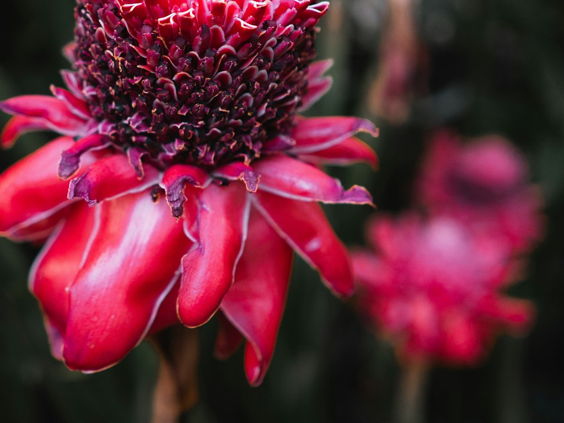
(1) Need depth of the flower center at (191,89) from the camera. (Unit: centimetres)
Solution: 21.6 centimetres
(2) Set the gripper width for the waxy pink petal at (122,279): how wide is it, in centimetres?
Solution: 2.4 centimetres
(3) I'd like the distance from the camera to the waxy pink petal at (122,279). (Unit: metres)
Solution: 0.204 metres
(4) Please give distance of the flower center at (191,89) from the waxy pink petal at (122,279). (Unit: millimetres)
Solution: 57 millimetres
